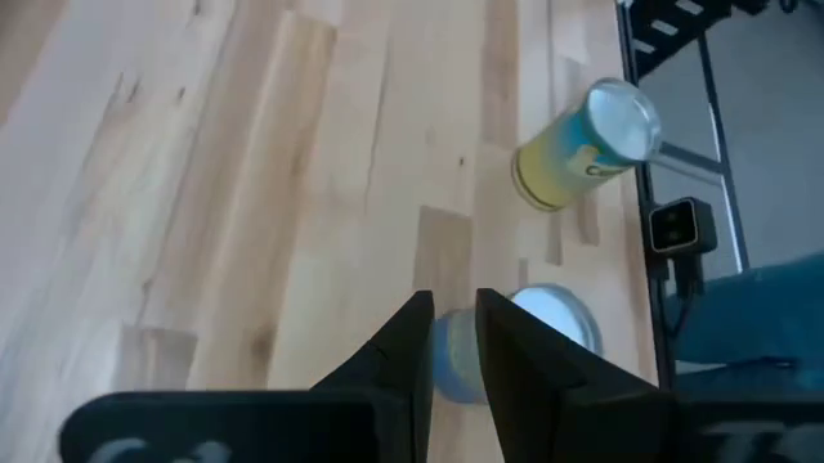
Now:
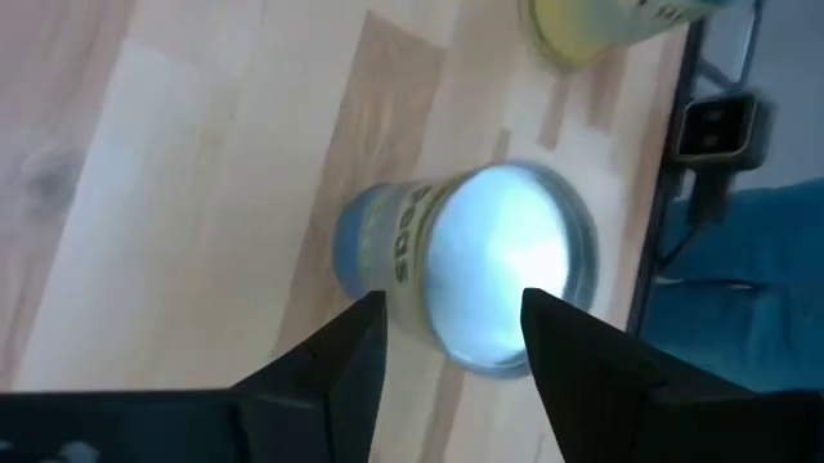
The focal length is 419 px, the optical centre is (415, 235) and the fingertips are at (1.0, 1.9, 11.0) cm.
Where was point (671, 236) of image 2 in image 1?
[671, 311]
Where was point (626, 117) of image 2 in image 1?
[607, 230]
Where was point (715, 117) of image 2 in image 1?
[672, 218]
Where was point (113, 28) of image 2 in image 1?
[288, 248]
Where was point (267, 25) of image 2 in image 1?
[366, 227]
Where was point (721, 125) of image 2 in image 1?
[678, 223]
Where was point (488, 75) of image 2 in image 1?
[502, 225]
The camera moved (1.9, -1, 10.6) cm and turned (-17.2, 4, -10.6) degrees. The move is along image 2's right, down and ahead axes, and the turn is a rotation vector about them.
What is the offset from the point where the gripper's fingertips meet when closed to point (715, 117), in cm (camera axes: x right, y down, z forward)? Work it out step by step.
In image 1: (672, 218)
Lens distortion: small
With the camera's turn undone = (672, 218) rotated by (17.2, -4, 10.6) degrees = (653, 137)
Disparity in x = 653 - 715 = -62 px
Pixels from centre = 653 - 415 = 238 px
Depth = (focal length * move right - pixels from centre * move ahead) / disparity = (419 * 1.9 - 238 * 10.6) / (-62) = (796.1 - 2522.8) / (-62) = -1726.7 / (-62) = 27.9 cm
Right of the camera ≈ 20.2 cm
Down from the camera ≈ -8.0 cm
From the fingertips = (right, down, depth) - fingertips = (20.2, -8.0, 27.9) - (1.0, 1.9, 11.0) = (19.2, -9.9, 16.9) cm
Would closing now pinch that exact spot? no
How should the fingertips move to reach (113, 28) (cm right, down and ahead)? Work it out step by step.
In image 1: (288, 248)
Lens distortion: small
With the camera's turn undone = (288, 248) rotated by (17.2, -4, 10.6) degrees = (260, 90)
Disparity in x = 260 - 113 = 147 px
Pixels from centre = 260 - 415 = -155 px
Depth = (focal length * move right - pixels from centre * move ahead) / disparity = (419 * 1.9 - (-155) * 10.6) / 147 = (796.1 - (-1643)) / 147 = 2439.1 / 147 = 16.6 cm
Right of the camera ≈ -12.2 cm
Down from the camera ≈ -8.3 cm
From the fingertips = (right, down, depth) - fingertips = (-12.2, -8.3, 16.6) - (1.0, 1.9, 11.0) = (-13.2, -10.2, 5.6) cm
Would closing now pinch that exact spot? no
